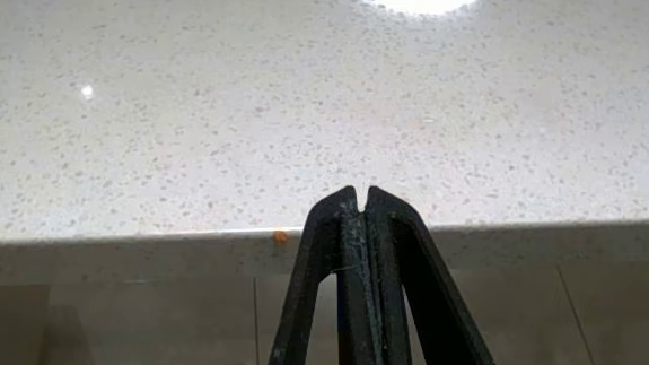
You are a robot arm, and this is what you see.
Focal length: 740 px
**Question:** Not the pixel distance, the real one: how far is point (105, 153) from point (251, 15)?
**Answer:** Approx. 16.3 cm.

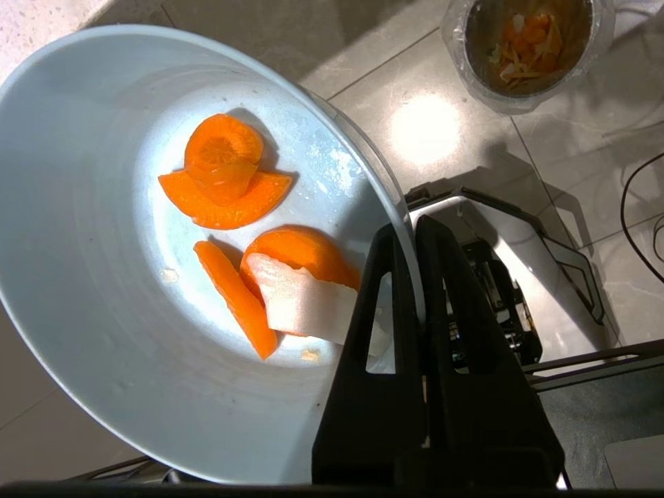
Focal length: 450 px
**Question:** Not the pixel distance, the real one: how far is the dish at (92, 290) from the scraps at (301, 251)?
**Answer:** Approx. 6.6 cm.

